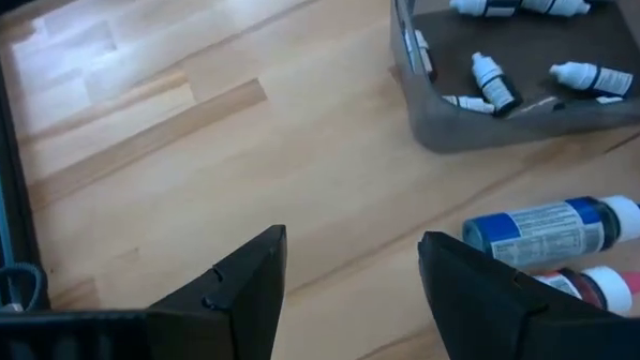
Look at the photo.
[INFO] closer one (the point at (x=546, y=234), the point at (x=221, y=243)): the point at (x=546, y=234)
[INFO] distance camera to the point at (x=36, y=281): 23.7 centimetres
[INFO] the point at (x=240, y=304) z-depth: 6.4 centimetres
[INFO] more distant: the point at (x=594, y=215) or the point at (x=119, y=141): the point at (x=119, y=141)
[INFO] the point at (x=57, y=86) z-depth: 30.0 centimetres
